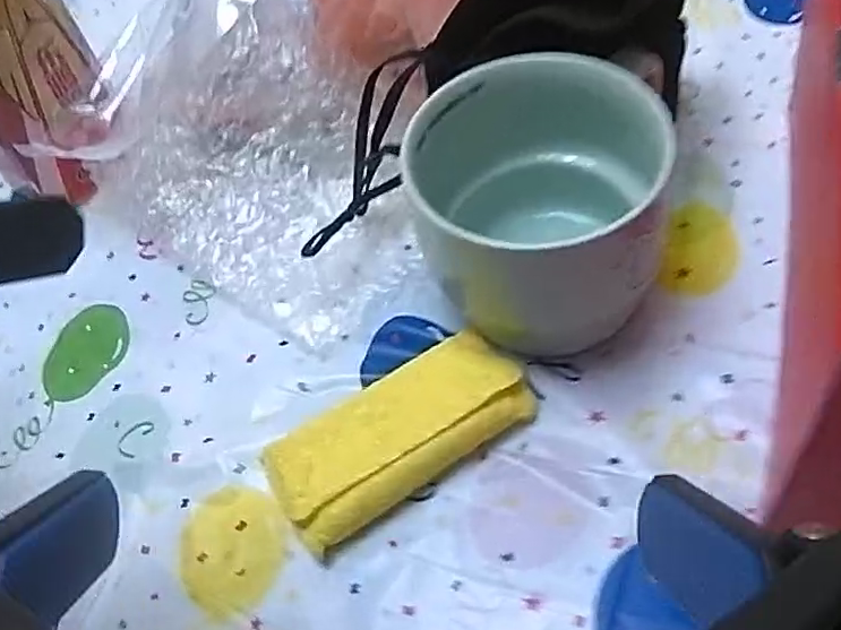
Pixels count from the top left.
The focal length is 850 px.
Moving the pale green mug over to the yellow cloth at (346, 466) requires a horizontal shift in the frame to the left.
In image terms, the vertical direction the yellow cloth at (346, 466) must move to reach the pale green mug is up.
